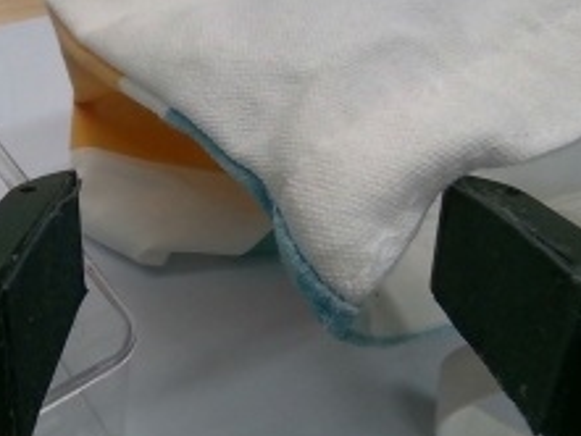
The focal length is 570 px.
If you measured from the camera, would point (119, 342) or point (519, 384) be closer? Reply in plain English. Point (119, 342) and point (519, 384) differ in depth, and the closer of them is point (519, 384).
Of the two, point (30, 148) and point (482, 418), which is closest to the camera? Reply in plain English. Of the two, point (30, 148) and point (482, 418), the one nearest the camera is point (482, 418).
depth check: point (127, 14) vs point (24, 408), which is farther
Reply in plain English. Between point (127, 14) and point (24, 408), the greater distance from the camera belongs to point (127, 14).
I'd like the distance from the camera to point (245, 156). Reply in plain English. The camera depth at point (245, 156) is 13.3 cm.
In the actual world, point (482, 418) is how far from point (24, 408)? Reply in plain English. The distance of point (482, 418) from point (24, 408) is about 17.3 cm.
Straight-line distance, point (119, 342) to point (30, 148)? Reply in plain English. In the real scene, point (119, 342) and point (30, 148) are separated by 18.8 cm, point to point.
